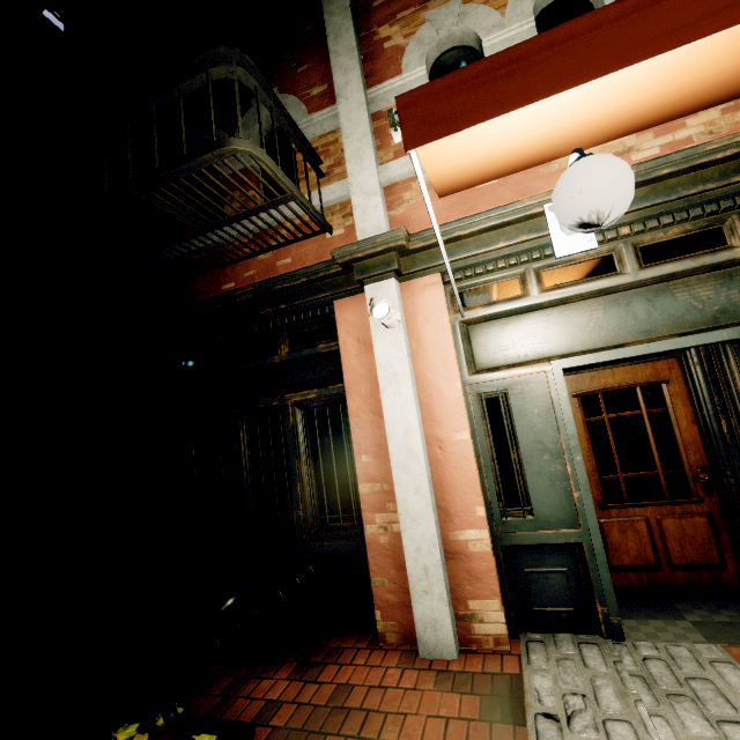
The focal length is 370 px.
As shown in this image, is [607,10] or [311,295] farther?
[311,295]

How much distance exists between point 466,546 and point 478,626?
0.60 metres

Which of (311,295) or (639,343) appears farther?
(311,295)

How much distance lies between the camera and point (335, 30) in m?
3.82

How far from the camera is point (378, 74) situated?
3.78 m

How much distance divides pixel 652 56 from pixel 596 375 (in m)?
3.35

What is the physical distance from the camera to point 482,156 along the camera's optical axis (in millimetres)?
2311

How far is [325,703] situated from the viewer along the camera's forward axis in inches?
100

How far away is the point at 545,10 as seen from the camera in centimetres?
346

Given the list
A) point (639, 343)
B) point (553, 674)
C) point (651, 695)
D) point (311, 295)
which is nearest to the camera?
point (651, 695)

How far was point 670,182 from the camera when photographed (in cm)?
277

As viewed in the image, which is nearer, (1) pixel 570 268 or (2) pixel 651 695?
(2) pixel 651 695

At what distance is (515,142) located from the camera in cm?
220

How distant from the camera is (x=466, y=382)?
328cm

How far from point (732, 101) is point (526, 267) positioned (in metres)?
1.79

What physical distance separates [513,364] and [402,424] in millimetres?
1100

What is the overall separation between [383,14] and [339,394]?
3966mm

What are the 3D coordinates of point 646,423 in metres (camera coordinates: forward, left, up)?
(3.76, -2.82, -0.55)

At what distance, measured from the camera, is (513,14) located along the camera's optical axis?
336cm

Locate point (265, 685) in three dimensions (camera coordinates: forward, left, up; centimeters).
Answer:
(283, 80, -241)

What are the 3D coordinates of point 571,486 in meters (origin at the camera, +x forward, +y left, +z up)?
(2.92, -1.59, -0.92)

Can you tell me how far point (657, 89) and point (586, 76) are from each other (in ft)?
3.89

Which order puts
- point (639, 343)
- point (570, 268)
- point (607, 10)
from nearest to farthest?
point (607, 10) < point (639, 343) < point (570, 268)
